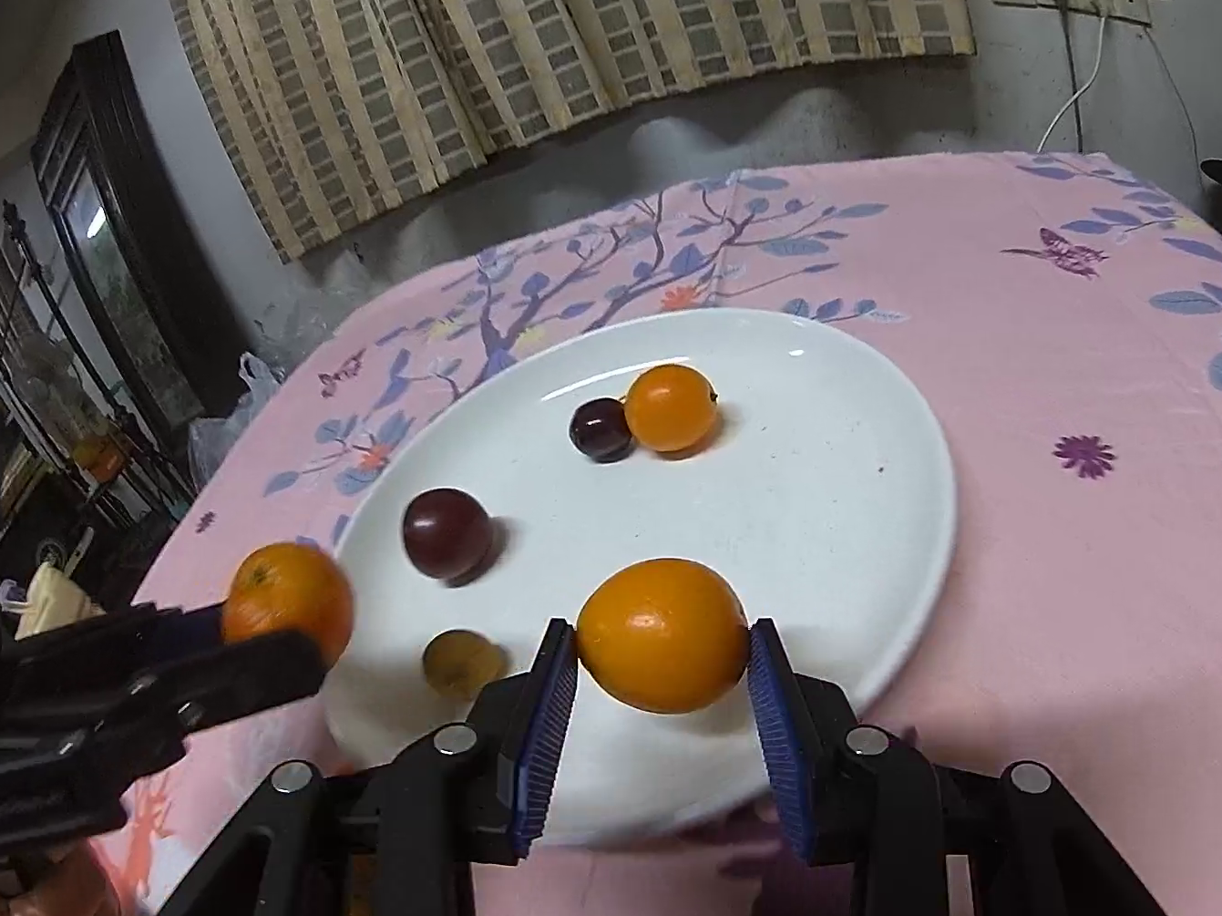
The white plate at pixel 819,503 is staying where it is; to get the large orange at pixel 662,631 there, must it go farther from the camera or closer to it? farther
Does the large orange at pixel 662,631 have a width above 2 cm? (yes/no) Yes.
